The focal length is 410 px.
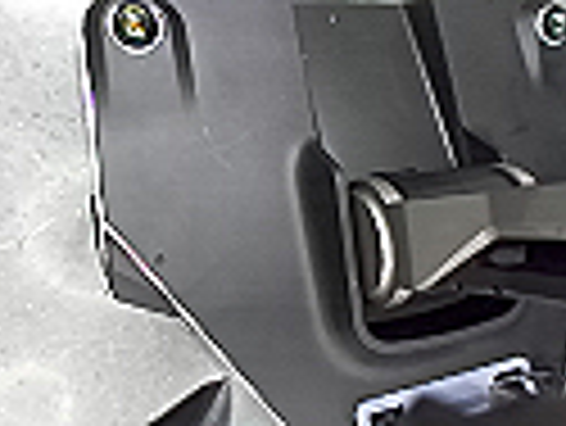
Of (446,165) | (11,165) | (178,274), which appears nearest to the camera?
(178,274)

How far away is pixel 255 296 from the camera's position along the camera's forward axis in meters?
0.398

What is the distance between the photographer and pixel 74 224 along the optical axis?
67.4cm

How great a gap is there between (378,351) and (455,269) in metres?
0.124

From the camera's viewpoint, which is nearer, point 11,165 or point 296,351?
point 296,351

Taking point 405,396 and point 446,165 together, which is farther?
point 446,165

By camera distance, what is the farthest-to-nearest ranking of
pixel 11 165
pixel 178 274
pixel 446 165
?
pixel 11 165, pixel 446 165, pixel 178 274

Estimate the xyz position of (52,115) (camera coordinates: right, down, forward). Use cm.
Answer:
(-37.1, -15.7, 66.8)

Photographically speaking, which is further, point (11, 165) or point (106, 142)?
point (11, 165)

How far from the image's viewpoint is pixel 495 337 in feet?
1.539

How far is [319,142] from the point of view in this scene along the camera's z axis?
0.440m

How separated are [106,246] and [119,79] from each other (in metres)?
0.164

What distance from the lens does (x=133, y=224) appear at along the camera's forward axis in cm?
39.1

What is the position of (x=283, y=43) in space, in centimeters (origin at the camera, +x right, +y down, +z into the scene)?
(0.0, -18.8, 45.5)

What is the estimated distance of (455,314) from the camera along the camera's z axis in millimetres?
451

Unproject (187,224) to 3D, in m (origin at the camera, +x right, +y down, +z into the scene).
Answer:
(-0.092, 0.011, 0.400)

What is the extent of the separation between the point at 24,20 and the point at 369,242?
0.655m

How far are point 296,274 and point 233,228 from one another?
77 mm

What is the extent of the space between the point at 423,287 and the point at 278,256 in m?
0.142

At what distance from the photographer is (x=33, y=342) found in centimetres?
65.5

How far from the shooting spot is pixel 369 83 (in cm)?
52.2

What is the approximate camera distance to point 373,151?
500 millimetres

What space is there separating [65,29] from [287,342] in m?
0.617
